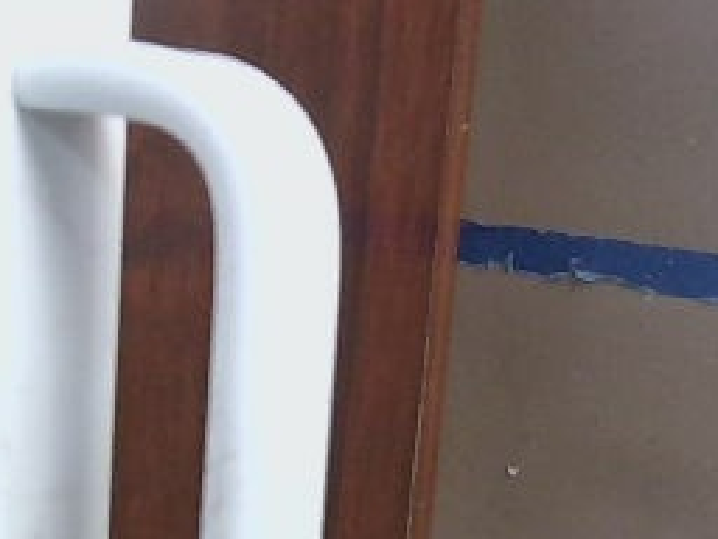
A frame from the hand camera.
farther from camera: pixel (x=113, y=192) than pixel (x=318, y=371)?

yes

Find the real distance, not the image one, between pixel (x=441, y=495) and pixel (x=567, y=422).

0.034 metres

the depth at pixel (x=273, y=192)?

0.119 metres

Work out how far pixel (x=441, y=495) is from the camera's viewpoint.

0.291 metres

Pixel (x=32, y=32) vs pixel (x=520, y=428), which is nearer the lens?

pixel (x=32, y=32)

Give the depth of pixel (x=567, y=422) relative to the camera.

0.278 metres

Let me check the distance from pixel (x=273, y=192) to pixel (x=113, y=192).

0.033 metres

